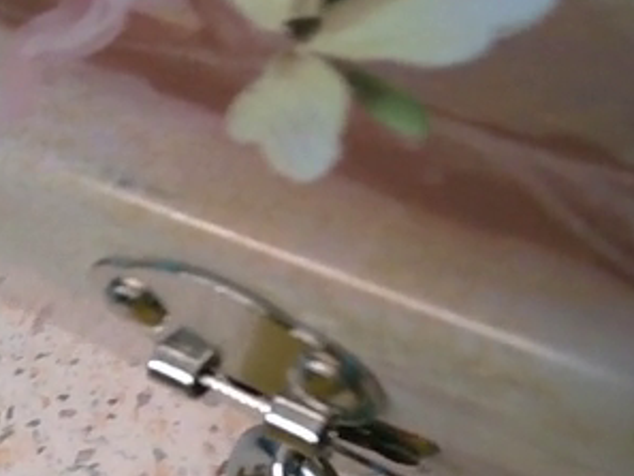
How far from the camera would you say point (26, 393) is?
15cm

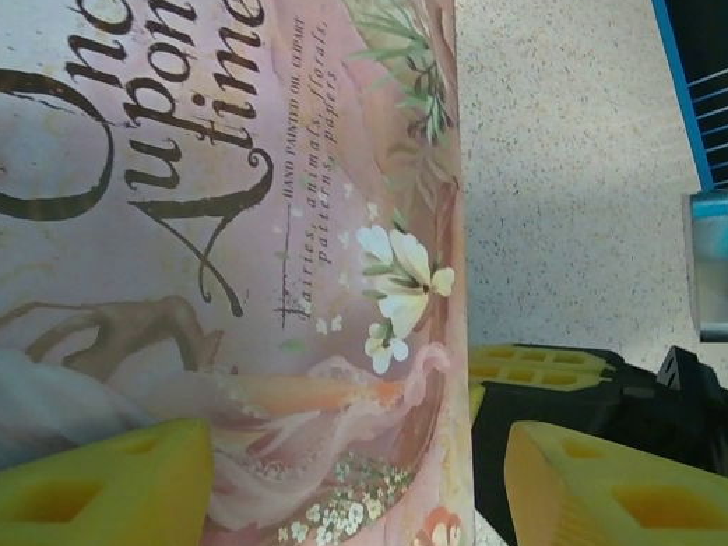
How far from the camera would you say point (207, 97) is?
11cm

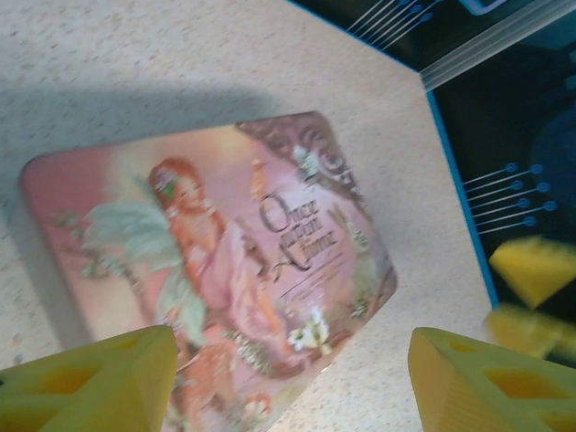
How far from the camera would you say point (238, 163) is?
24cm

